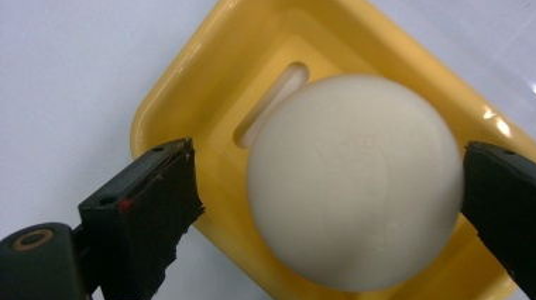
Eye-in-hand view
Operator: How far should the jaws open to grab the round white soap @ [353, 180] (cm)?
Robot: It measures about 8.6 cm.
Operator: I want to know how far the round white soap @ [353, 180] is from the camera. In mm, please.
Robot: I'd estimate 84 mm.
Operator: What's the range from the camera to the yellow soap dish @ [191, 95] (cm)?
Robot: Close to 11.3 cm.
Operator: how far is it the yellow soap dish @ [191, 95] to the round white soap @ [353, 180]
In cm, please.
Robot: About 6.8 cm apart.
